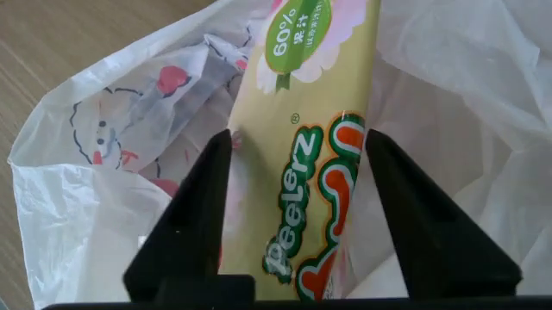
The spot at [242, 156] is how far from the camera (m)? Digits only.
0.128
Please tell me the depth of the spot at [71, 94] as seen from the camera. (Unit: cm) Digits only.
17.0
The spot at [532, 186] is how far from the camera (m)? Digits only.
0.199
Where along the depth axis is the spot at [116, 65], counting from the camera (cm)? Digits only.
17.9
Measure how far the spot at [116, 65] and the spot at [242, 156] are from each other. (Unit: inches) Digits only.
4.5
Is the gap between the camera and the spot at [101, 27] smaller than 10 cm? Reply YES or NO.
NO
